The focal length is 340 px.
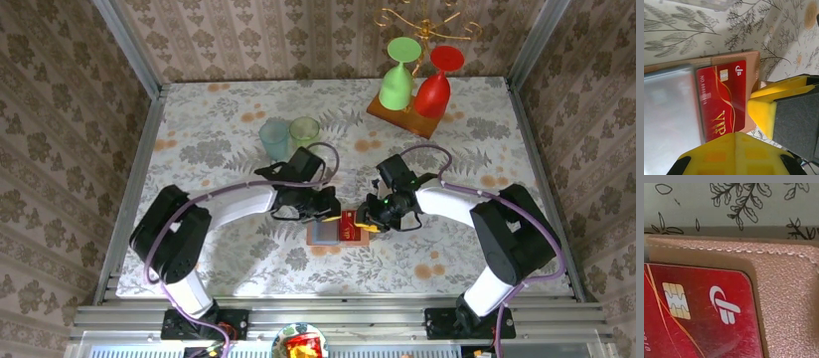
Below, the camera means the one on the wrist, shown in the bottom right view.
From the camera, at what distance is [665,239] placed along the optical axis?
10.0cm

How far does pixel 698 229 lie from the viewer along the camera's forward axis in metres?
0.099

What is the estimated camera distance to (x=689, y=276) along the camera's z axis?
9.4 centimetres

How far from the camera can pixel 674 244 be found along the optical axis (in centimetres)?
9.7

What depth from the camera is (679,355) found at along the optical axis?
0.110 metres

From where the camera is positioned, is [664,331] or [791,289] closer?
[791,289]

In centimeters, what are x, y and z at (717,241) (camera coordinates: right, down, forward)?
(-0.3, -0.7, 8.7)

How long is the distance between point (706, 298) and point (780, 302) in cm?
2.3

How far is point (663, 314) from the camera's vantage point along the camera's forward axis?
0.350ft

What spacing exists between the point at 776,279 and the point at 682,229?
0.038m

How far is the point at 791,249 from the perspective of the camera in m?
0.073

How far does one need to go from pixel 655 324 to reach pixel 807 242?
0.198ft

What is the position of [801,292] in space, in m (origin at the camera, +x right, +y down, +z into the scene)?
(0.015, 0.005, 0.075)

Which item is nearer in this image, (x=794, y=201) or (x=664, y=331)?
(x=794, y=201)

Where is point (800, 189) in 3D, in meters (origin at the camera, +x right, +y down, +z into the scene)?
(0.015, -0.018, 0.076)

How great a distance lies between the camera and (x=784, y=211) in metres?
0.081

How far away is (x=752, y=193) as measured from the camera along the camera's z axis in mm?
84

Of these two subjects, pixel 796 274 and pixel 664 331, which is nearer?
pixel 796 274
